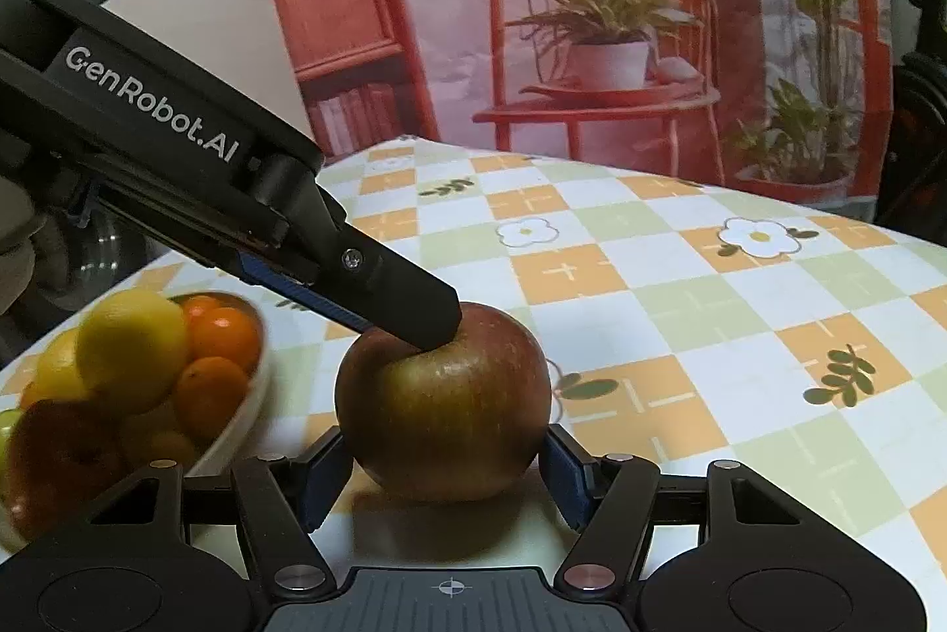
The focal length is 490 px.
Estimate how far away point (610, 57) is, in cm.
71.4
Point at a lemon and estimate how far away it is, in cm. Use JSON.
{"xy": [133, 337], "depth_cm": 18.2}
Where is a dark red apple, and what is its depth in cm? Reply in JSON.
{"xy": [452, 423], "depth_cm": 11.2}
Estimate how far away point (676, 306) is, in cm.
22.7
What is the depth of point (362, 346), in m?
0.126
